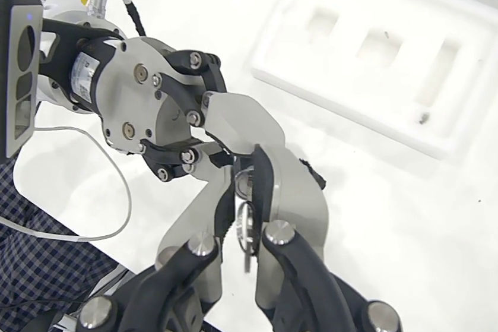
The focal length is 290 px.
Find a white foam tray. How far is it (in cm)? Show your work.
Location: (400, 56)
Edges: (279, 0), (488, 93)
Size in pixels = √((488 − 279)² + (93 − 0)²) = 229 px
Real size ≈ 32.0 cm
Depth = focal length × real size ÷ size in pixels = 290 × 32.0 ÷ 229 = 40.5 cm
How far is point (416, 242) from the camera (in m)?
0.39
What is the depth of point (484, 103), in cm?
37.8
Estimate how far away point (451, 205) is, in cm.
37.8
